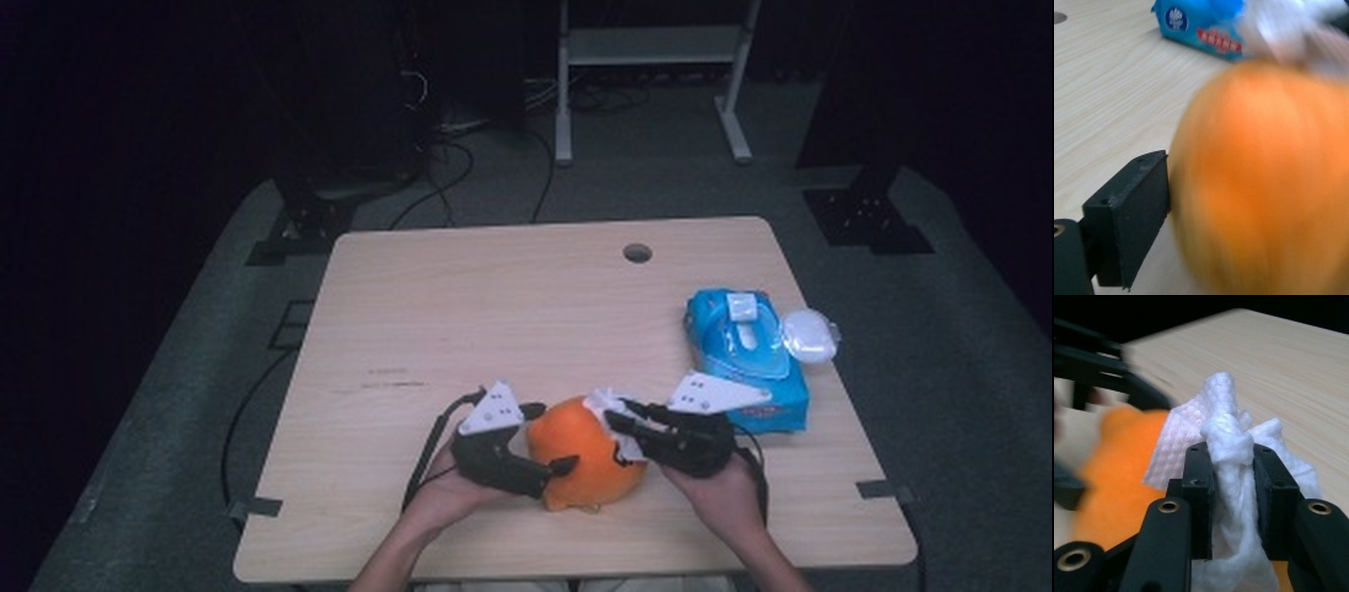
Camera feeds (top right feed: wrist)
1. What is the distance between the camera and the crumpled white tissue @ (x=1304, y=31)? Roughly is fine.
105 millimeters
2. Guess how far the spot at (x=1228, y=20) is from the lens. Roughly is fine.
294 millimeters
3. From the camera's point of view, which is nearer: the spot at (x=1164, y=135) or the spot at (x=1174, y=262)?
The spot at (x=1174, y=262)
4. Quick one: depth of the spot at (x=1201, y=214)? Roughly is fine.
85 millimeters
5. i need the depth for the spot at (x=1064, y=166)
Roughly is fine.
217 millimeters
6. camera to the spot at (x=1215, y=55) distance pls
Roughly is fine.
336 millimeters
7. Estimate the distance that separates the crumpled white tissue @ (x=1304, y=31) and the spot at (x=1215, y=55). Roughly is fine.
242 millimeters
